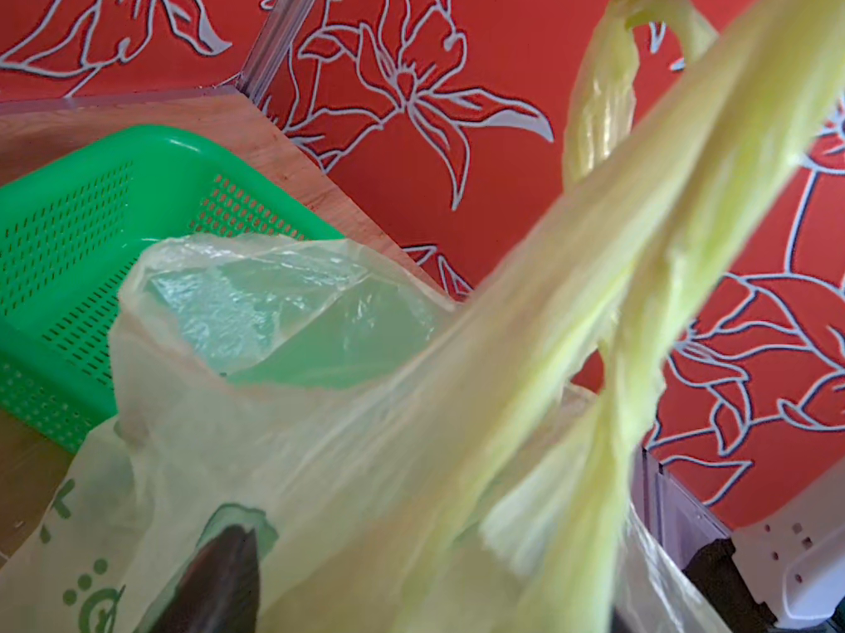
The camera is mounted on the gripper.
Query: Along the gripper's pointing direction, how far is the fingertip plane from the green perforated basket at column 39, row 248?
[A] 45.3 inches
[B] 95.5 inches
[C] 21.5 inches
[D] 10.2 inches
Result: [D] 10.2 inches
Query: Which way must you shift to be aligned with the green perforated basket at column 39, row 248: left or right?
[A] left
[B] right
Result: [A] left
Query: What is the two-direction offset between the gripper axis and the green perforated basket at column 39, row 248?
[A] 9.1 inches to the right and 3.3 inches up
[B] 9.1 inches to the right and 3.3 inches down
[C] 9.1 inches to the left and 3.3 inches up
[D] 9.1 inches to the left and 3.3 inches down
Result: [D] 9.1 inches to the left and 3.3 inches down
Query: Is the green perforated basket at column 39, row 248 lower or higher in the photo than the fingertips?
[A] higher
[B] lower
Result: [A] higher
